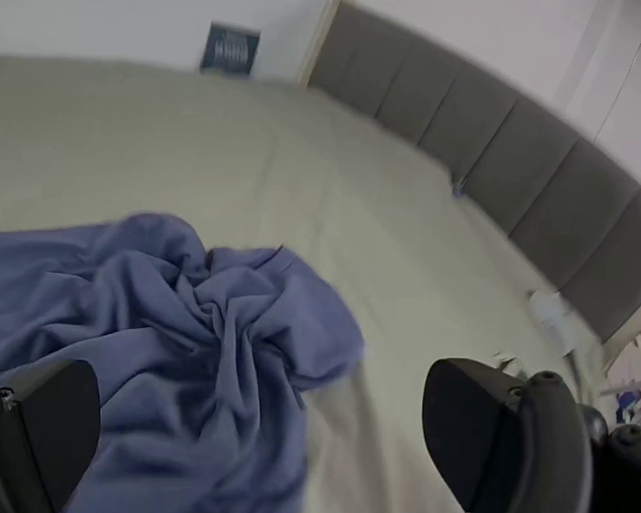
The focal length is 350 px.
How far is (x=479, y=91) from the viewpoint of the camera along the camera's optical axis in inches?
28.04

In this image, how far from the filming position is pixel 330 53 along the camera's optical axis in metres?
0.98

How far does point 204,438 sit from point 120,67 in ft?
2.60

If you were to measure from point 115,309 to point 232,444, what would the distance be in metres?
0.13

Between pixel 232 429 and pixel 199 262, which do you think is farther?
pixel 199 262

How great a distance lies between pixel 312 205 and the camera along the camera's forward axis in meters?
0.50

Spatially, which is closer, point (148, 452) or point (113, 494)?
point (113, 494)

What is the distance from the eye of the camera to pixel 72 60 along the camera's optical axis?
0.57 metres

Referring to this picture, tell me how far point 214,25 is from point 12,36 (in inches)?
22.07

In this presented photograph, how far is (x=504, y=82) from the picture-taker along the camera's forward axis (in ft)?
2.20

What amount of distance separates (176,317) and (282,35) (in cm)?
106.1

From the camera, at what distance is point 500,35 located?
1.76 m

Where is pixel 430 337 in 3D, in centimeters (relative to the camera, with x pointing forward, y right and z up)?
(41.4, 13.3, -10.0)

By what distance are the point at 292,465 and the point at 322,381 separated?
3.05 inches

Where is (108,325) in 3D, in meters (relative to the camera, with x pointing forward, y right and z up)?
(0.225, -0.151, -0.056)

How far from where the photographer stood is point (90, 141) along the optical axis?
0.38 metres

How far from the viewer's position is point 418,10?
124.2cm

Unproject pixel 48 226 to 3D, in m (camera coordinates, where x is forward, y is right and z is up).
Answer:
(0.256, -0.245, 0.019)

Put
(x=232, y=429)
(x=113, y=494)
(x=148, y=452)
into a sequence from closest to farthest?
(x=113, y=494), (x=148, y=452), (x=232, y=429)

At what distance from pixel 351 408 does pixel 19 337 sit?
267mm

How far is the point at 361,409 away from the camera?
0.984 feet

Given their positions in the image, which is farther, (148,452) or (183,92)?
(183,92)

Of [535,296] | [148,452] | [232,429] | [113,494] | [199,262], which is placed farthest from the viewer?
[535,296]
